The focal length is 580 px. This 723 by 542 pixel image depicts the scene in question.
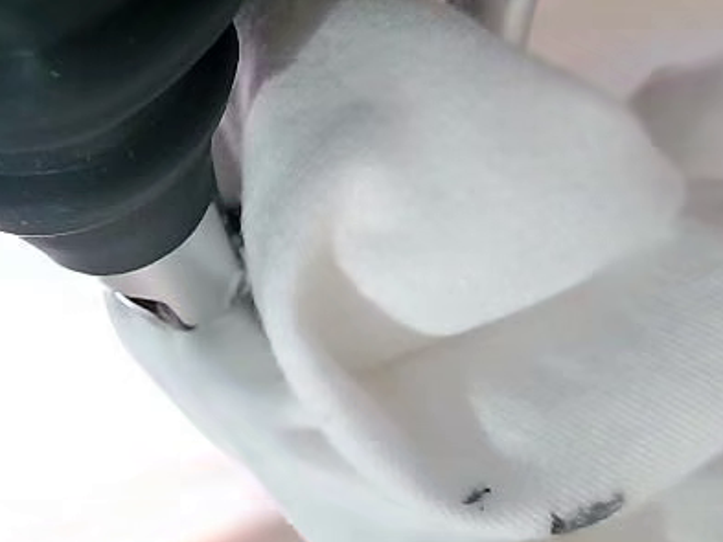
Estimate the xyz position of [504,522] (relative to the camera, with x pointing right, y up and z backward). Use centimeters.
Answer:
(1.8, -3.1, -7.6)

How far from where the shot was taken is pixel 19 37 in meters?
0.05

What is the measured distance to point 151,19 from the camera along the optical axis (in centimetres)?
5.9

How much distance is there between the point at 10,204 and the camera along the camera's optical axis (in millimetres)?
59

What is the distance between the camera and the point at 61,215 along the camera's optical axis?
61mm

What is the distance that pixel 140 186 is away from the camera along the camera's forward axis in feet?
0.21

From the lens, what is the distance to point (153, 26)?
2.35 inches

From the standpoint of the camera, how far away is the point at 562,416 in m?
0.08

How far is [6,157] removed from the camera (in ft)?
0.19

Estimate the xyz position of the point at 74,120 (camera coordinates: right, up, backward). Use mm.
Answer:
(-29, 16, -55)

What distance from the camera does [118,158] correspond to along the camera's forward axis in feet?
0.20
